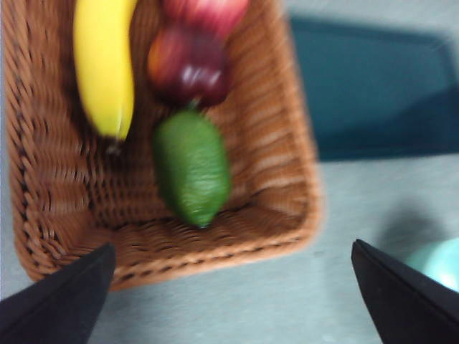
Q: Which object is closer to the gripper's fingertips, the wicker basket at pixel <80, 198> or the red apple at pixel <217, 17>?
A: The wicker basket
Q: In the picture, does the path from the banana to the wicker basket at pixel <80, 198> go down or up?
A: Down
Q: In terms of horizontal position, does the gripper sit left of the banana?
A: No
